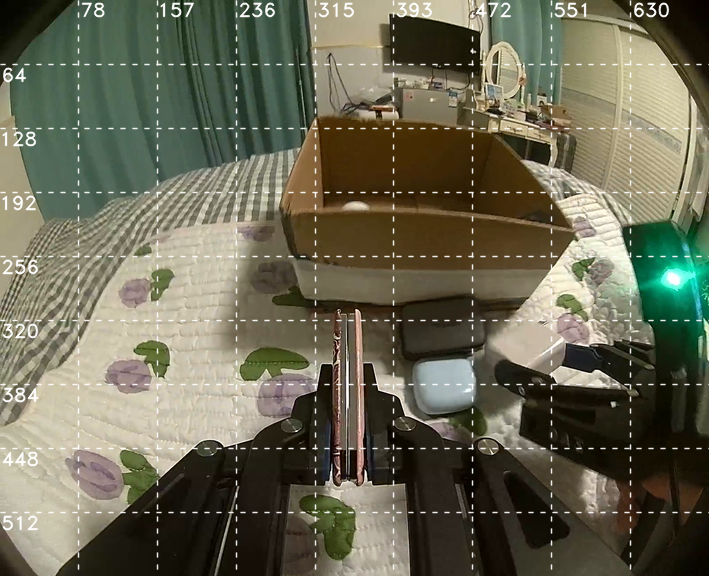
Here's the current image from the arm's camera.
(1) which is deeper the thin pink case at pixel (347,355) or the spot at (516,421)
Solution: Comparing how far the thin pink case at pixel (347,355) and the spot at (516,421) are from the camera, the farther is the spot at (516,421).
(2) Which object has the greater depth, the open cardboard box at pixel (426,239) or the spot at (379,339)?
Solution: Of the open cardboard box at pixel (426,239) and the spot at (379,339), the one farther from the camera is the spot at (379,339).
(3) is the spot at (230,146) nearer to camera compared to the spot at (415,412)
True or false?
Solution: false
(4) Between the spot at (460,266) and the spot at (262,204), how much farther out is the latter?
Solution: The range offset of the spot at (262,204) beyond the spot at (460,266) is 6 in.
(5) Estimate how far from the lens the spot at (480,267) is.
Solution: The spot at (480,267) is at a depth of 7 in.
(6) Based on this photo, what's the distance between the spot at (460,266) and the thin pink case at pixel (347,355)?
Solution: The spot at (460,266) and the thin pink case at pixel (347,355) sit about 5 in from each other.
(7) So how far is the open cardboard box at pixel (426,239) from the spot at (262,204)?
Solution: The distance of the open cardboard box at pixel (426,239) from the spot at (262,204) is about 10 in.
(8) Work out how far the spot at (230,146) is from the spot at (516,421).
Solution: The spot at (230,146) and the spot at (516,421) are 91 in apart.
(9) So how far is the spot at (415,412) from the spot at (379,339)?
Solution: A straight line from the spot at (415,412) to the spot at (379,339) would be 3 in long.
